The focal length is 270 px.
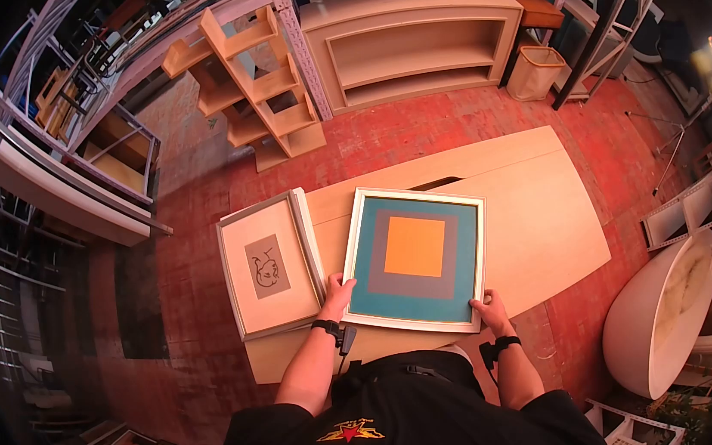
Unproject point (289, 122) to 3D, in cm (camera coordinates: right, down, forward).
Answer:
(-45.0, -66.2, 163.9)

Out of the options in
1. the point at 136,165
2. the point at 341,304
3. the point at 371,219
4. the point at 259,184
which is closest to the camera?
the point at 341,304

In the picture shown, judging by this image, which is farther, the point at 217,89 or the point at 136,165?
the point at 136,165

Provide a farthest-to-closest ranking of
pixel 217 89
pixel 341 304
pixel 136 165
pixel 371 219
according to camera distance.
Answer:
1. pixel 136 165
2. pixel 217 89
3. pixel 371 219
4. pixel 341 304

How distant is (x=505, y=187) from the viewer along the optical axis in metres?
0.757

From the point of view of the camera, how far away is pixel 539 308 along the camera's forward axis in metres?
1.260

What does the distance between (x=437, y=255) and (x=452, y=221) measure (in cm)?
11.1

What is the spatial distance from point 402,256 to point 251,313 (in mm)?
481

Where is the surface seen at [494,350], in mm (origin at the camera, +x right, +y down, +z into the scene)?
(327, 313, 523)

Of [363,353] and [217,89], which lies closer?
[363,353]

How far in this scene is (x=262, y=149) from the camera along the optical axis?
188.4cm

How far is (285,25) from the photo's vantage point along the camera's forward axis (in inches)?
40.99

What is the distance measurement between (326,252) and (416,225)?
0.275m

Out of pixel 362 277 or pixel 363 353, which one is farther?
pixel 362 277

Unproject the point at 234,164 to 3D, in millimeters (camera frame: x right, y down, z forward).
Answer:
(-968, -450, 1924)

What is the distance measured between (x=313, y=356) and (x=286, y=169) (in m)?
1.569

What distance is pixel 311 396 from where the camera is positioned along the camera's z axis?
14.57 inches

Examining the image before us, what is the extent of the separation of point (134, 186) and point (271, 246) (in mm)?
2424

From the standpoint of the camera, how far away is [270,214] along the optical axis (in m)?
0.808

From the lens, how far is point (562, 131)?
4.972 feet

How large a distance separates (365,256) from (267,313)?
1.109ft

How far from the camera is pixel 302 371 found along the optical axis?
423mm

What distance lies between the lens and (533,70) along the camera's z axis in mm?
1297
